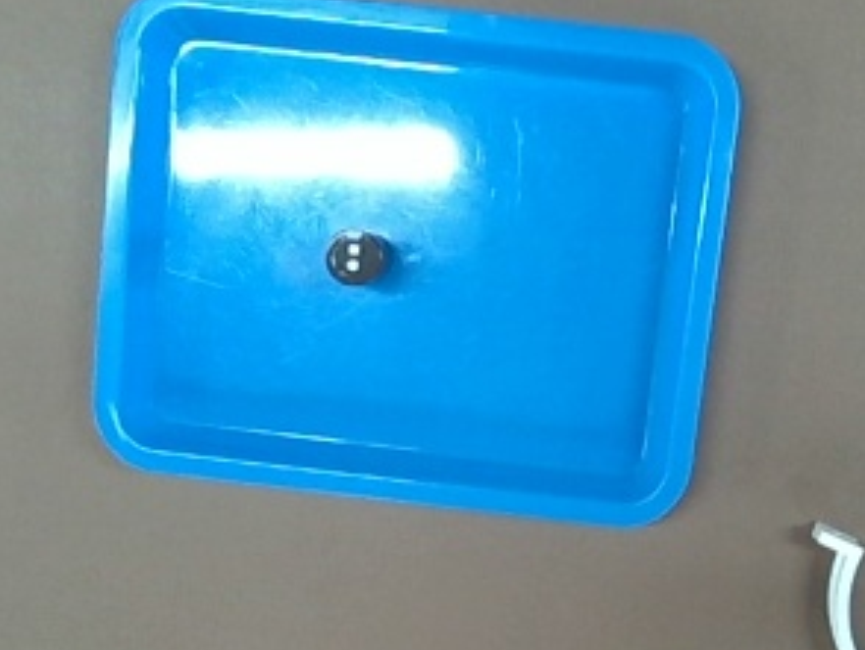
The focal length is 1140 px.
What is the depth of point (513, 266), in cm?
64.0
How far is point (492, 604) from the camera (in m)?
0.667
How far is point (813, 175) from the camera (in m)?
0.626
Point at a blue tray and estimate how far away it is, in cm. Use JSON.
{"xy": [522, 177], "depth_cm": 63.3}
